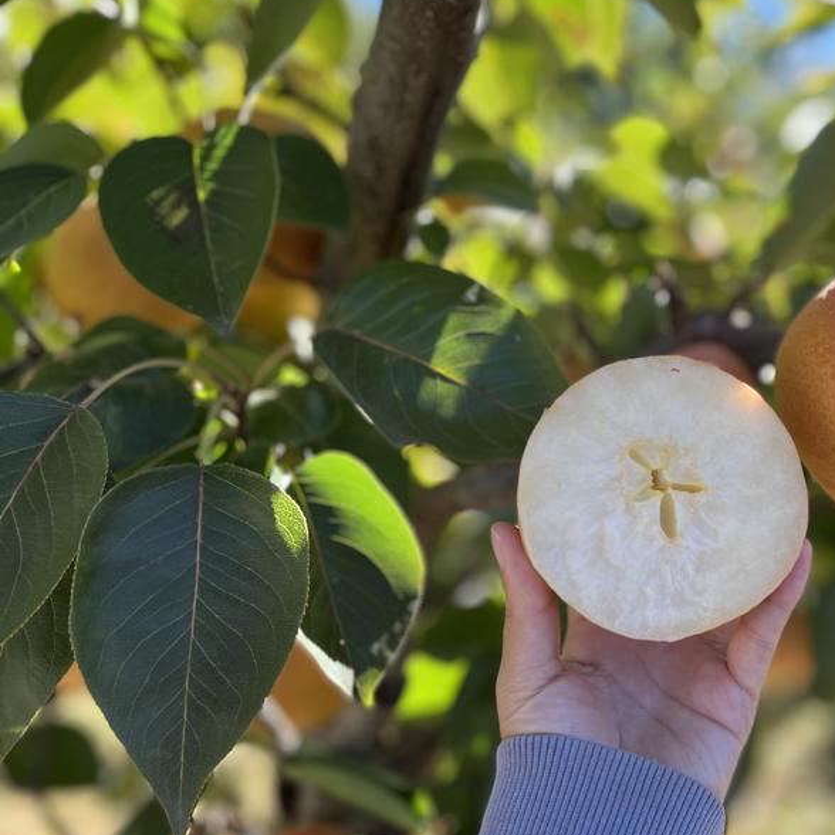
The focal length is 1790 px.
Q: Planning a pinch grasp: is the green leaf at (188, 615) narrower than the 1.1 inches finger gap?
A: Nope
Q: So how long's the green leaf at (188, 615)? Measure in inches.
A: Approx. 4.1 inches
